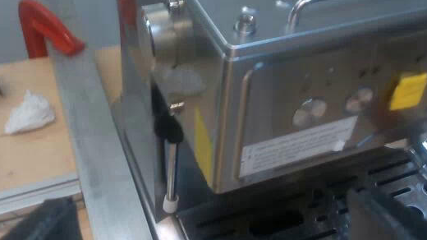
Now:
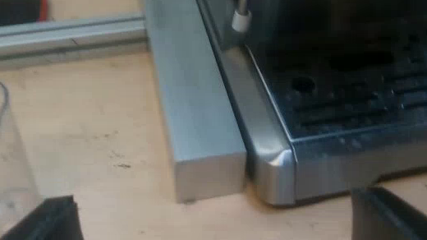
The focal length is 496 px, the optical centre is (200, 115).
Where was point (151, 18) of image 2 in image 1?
[87, 187]
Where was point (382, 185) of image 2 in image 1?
out of view
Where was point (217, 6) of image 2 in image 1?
[148, 177]
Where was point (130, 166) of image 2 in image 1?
out of view
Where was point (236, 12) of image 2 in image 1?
[166, 198]
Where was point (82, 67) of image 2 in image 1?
hidden
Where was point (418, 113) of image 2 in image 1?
out of view
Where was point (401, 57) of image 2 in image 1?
[309, 216]
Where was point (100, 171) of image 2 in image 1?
out of view
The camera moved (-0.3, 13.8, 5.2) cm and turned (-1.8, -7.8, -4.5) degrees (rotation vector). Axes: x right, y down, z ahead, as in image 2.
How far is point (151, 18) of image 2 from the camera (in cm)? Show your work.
In image 1: (87, 187)
Lens distortion: small
Without the rotation = (87, 187) rotated by (1.8, 7.8, 4.5) degrees = (152, 164)
Parallax in y = 164 - 18 = 146 px
Pixels from centre = 164 - 115 = 49 px
Depth = (focal length * move down - pixels from centre * move ahead) / parallax = (496 * 13.8 - 49 * 5.2) / 146 = (6844.8 - 254.8) / 146 = 6590 / 146 = 45.1 cm
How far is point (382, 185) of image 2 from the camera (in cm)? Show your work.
In image 1: out of view, so can't triangulate
Depth by eye ~ 38.6 cm
